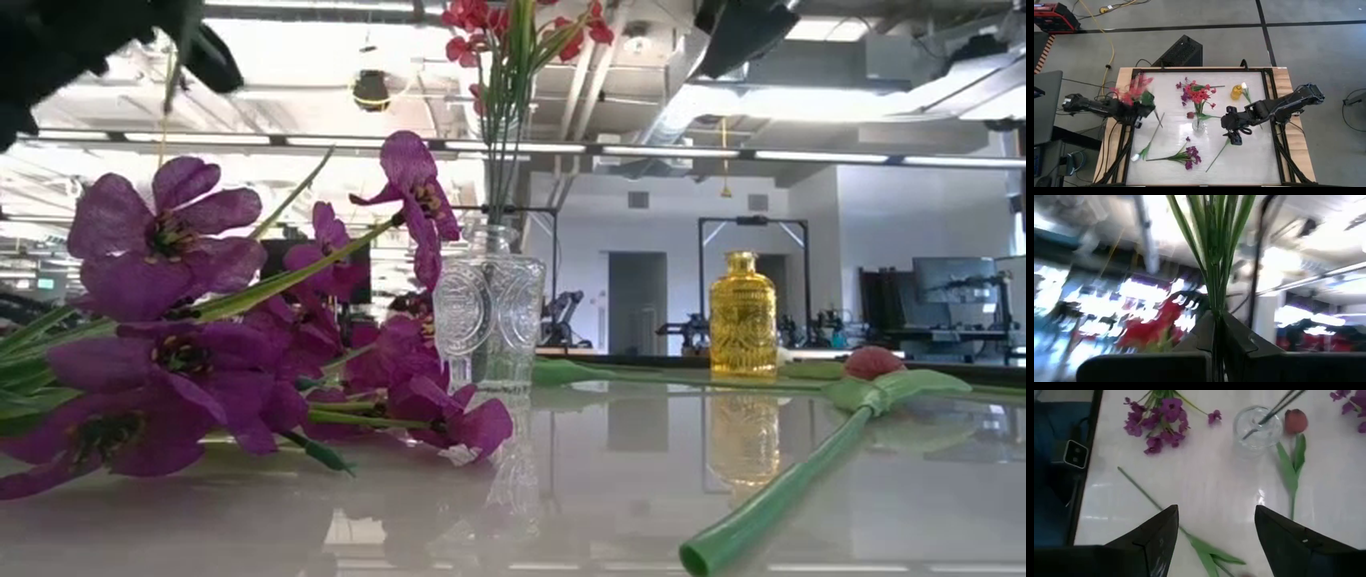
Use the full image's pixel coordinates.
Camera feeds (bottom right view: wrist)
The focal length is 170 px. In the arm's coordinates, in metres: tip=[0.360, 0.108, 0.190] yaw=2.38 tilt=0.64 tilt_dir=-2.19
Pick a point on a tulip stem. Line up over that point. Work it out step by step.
Tulip stem: at (1156, 505)
Where the gripper would land: (1220, 524)
Error right in the image ≈ -0.113 m
Error up in the image ≈ 0.032 m
Image right, in the arm's axes = (cos(yaw), sin(yaw)) = (cos(2.38), sin(2.38)) = (-0.724, 0.690)
Image up, in the arm's axes = (-sin(yaw), cos(yaw)) = (-0.690, -0.724)
Move = error right × image right + error up × image up = -0.113 × (-0.724, 0.690) + 0.032 × (-0.690, -0.724) = (0.060, -0.101) m
Goal = tip + move = (0.360, 0.108) + (0.060, -0.101) = (0.420, 0.007) m
Distance to move = √(0.060² + (-0.101)²) = 0.117 m
Lined up already (within 0.02 m)? 0.117 ≥ 0.02, so no
